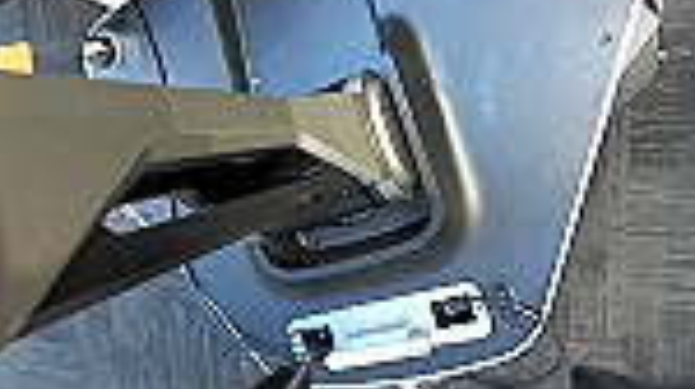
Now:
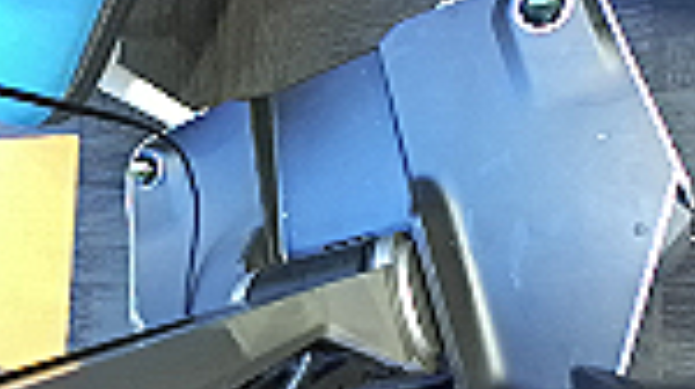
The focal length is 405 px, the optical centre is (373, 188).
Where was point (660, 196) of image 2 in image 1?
[628, 2]
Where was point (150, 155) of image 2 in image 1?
[104, 34]
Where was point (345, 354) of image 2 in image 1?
[320, 167]
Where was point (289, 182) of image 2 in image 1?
[256, 48]
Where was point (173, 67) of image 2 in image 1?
out of view
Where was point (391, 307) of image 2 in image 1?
[363, 129]
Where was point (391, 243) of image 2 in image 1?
[360, 78]
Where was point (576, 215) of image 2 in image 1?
[545, 34]
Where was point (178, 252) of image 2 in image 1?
hidden
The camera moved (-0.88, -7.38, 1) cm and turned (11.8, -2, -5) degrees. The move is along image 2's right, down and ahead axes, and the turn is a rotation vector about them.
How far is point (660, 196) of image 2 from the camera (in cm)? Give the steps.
Match in image 1: (628, 2)
Lens distortion: small
Without the rotation = (628, 2) rotated by (-11.8, 2, 5) degrees = (642, 114)
Disparity in y = 114 - 196 = -82 px
Pixels from centre = 114 - 188 = -74 px
Depth = (focal length * move down - pixels from centre * move ahead) / disparity = (405 * (-7.38) - (-74) * 1) / (-82) = (-2988.9 - (-74)) / (-82) = -2914.9 / (-82) = 35.5 cm
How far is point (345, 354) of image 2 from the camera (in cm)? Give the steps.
Match in image 1: (320, 167)
Lens distortion: small
Without the rotation = (320, 167) rotated by (-11.8, 2, 5) degrees = (332, 247)
Disparity in y = 247 - 354 = -107 px
Pixels from centre = 247 - 188 = 59 px
Depth = (focal length * move down - pixels from centre * move ahead) / disparity = (405 * (-7.38) - 59 * 1) / (-107) = (-2988.9 - 59) / (-107) = -3047.9 / (-107) = 28.5 cm
